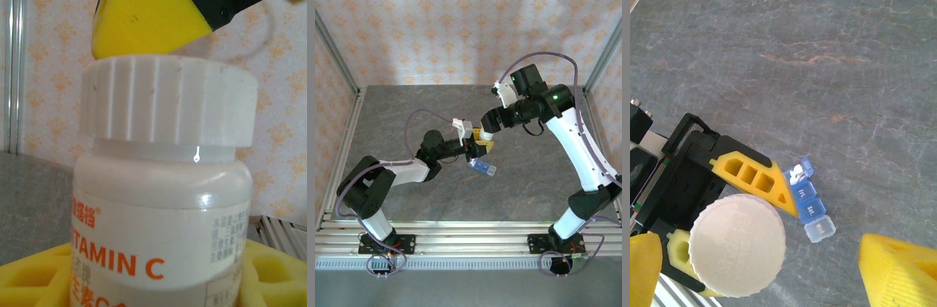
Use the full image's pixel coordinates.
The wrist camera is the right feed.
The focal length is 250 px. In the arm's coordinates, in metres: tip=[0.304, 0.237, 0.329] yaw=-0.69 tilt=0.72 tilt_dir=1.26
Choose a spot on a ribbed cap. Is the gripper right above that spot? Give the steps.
Ribbed cap: pixel (737, 246)
Going straight down, the gripper lands at: (767, 241)
Error right in the picture ~ -0.012 m
Error up in the picture ~ -0.002 m
Picture right, in the arm's axes = (cos(yaw), sin(yaw)) = (cos(-0.69), sin(-0.69)) = (0.771, -0.637)
Picture up, in the arm's axes = (-sin(yaw), cos(yaw)) = (0.637, 0.771)
Move = error right * picture right + error up * picture up = -0.012 * (0.771, -0.637) + (-0.002) * (0.637, 0.771) = (-0.011, 0.006) m
Goal = tip + move = (0.304, 0.237) + (-0.011, 0.006) = (0.293, 0.243) m
Length of the move = sqrt((-0.011)**2 + 0.006**2) = 0.013 m
Lined up (within 0.02 m)? 0.013 < 0.02, so yes
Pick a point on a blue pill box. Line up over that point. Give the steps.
Blue pill box: pixel (810, 201)
Going straight down, the gripper lands at: (767, 241)
Error right in the picture ~ -0.015 m (as if seen from straight overhead; perspective puts the point's pixel right of the landing spot)
Error up in the picture ~ 0.018 m
Picture right, in the arm's axes = (cos(yaw), sin(yaw)) = (cos(-0.69), sin(-0.69)) = (0.771, -0.637)
Picture up, in the arm's axes = (-sin(yaw), cos(yaw)) = (0.637, 0.771)
Move = error right * picture right + error up * picture up = -0.015 * (0.771, -0.637) + 0.018 * (0.637, 0.771) = (0.000, 0.023) m
Goal = tip + move = (0.304, 0.237) + (0.000, 0.023) = (0.304, 0.260) m
Length of the move = sqrt(0.000**2 + 0.023**2) = 0.023 m
Lined up already (within 0.02 m)? 0.023 >= 0.02, so no
